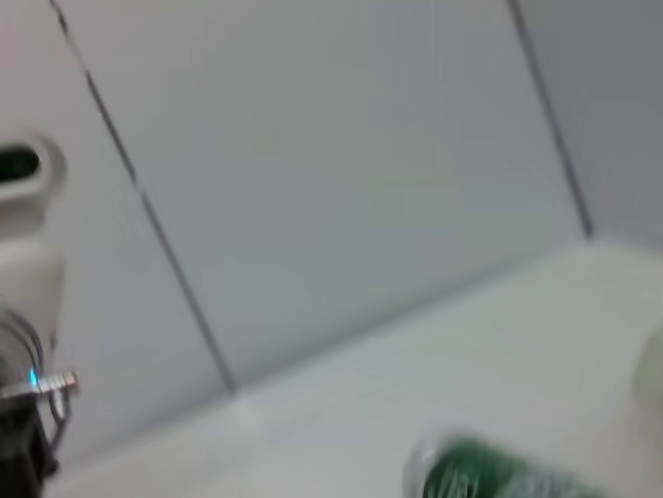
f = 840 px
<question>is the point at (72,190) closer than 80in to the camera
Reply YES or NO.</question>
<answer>YES</answer>
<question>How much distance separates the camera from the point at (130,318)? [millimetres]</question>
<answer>825</answer>
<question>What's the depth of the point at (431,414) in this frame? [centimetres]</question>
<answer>64.6</answer>
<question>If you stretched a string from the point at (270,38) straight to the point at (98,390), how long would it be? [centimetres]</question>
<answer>37.4</answer>
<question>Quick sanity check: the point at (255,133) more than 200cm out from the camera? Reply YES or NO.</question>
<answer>NO</answer>
